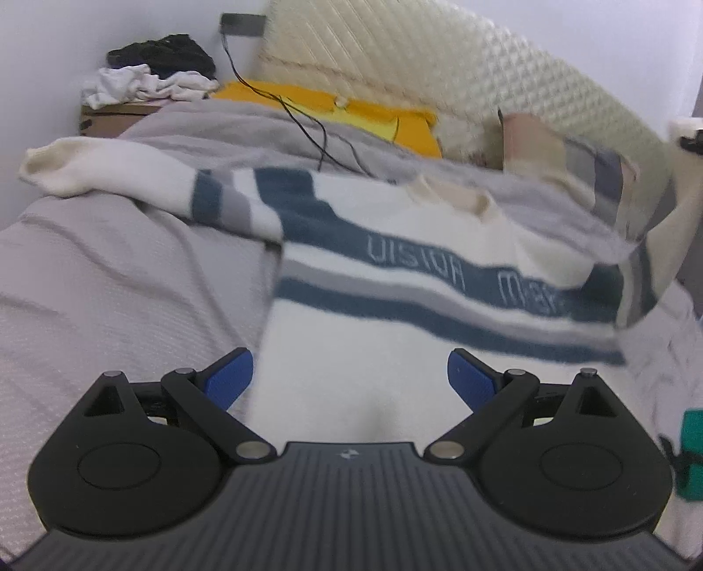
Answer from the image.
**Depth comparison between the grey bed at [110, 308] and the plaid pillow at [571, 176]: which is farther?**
The plaid pillow

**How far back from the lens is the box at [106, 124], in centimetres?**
67.3 centimetres

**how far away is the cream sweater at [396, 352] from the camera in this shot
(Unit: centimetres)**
27.0 centimetres

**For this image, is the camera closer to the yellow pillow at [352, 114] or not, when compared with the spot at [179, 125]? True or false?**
False

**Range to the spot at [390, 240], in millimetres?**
426 millimetres

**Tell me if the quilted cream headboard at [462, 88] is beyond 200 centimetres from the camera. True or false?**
False

